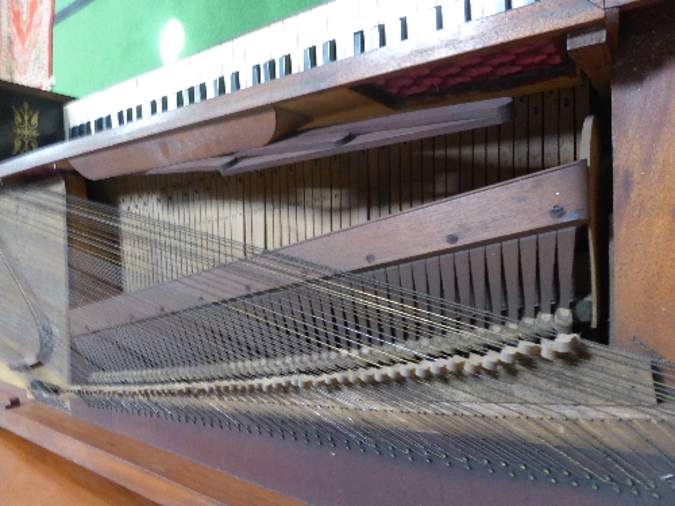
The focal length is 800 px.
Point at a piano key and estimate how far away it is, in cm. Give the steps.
Pixel: (304, 42)
Edges: (303, 70), (305, 11)
Apparent size = √((305 − 303)² + (70 − 11)²) = 59 px
Actual size ≈ 8.7 cm
Depth = focal length × actual size / apparent size = 800 × 8.7 / 59 = 118.0 cm
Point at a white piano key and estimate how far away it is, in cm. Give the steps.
Pixel: (290, 42)
Edges: (289, 16), (294, 73)
Apparent size = √((294 − 289)² + (73 − 16)²) = 57 px
Actual size ≈ 8.5 cm
Depth = focal length × actual size / apparent size = 800 × 8.5 / 57 = 119.3 cm
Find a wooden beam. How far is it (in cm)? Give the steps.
Pixel: (365, 246)
Edges: (73, 323), (583, 189)
Apparent size = √((583 − 73)² + (323 − 189)²) = 527 px
Actual size ≈ 68.7 cm
Depth = focal length × actual size / apparent size = 800 × 68.7 / 527 = 104.3 cm
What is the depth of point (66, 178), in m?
1.61
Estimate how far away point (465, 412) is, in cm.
105.8
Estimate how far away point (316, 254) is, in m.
1.13
